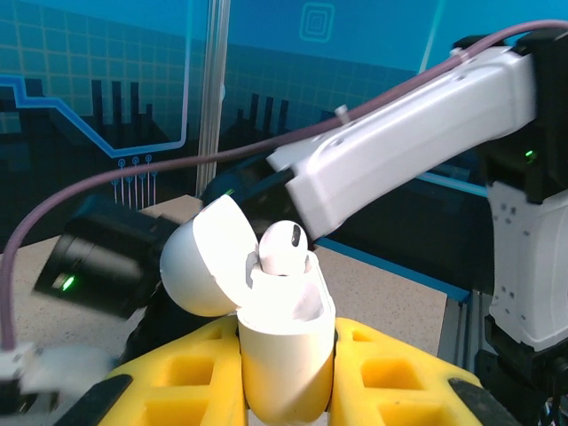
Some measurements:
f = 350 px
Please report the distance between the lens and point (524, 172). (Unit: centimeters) 27.7 centimeters.
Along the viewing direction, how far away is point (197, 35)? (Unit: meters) 0.830 meters.
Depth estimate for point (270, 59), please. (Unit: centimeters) 82.4 centimeters.
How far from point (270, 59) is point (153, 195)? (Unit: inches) 17.3 inches.
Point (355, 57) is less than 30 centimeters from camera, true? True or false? False.
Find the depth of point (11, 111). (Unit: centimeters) 55.0 centimeters.
